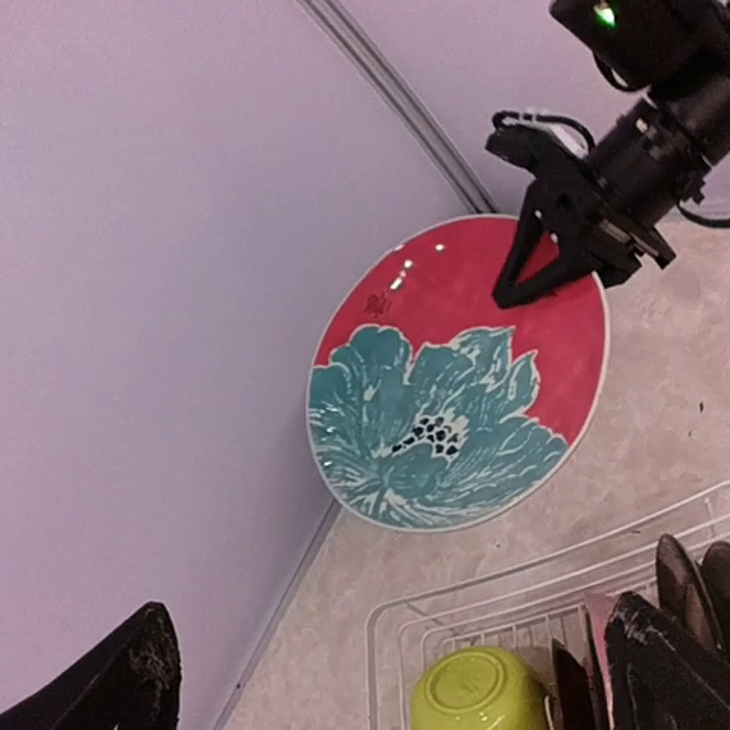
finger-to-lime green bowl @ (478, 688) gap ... 30.3 cm
